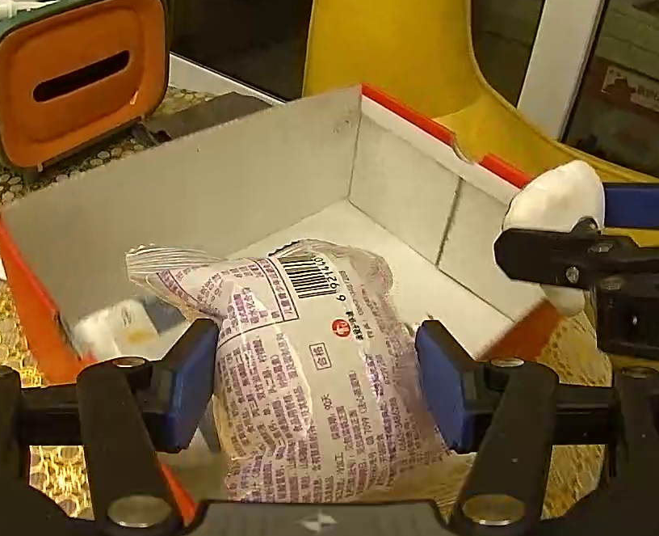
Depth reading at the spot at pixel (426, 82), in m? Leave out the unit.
0.558
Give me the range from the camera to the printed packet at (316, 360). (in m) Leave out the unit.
0.132
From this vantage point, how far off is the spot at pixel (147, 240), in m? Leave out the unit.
0.362
